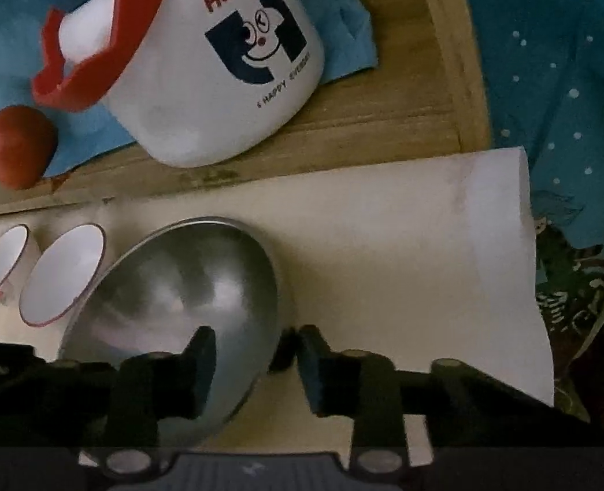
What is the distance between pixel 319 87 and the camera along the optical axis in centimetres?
19.7

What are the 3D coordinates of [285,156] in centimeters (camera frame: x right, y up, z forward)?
(-0.7, 3.8, 17.9)

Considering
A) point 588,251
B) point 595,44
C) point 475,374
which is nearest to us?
point 475,374

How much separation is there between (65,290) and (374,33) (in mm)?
254

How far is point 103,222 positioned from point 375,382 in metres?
0.28

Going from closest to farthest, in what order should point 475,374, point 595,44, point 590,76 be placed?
point 475,374, point 595,44, point 590,76

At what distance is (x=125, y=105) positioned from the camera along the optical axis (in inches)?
6.37

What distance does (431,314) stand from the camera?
141 mm

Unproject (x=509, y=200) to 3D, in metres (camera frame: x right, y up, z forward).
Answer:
(0.059, 0.012, 0.111)

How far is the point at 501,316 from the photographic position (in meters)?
0.12

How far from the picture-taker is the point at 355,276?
0.16 metres

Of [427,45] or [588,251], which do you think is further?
[588,251]

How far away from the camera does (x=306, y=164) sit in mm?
177

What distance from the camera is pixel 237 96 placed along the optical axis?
0.532 feet

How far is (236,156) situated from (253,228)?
37 mm

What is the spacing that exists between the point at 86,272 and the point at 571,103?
12.95 inches

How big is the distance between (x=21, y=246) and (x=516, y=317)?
379 millimetres

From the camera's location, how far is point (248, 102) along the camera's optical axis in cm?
16.6

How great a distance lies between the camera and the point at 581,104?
0.696ft

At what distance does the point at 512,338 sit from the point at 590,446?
7.7 centimetres

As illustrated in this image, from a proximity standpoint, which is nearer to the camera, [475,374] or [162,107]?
[475,374]

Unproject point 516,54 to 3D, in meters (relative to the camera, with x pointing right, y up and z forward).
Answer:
(0.127, 0.108, 0.209)

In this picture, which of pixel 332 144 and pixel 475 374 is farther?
pixel 332 144
